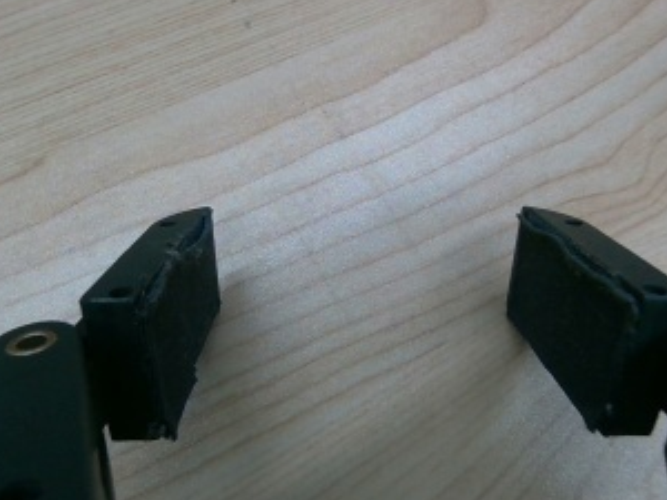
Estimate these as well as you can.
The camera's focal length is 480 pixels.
camera-to-spot at pixel (327, 285) distance: 0.11m
distance from camera to the spot at pixel (463, 161): 0.12m
range to the spot at pixel (459, 190): 0.12m
distance from camera to the spot at pixel (7, 252): 0.11m
the spot at pixel (7, 252) → the spot at pixel (401, 454) length: 0.10m
the spot at pixel (254, 427) depth estimate: 0.09m
measured depth of the spot at pixel (381, 254): 0.11m
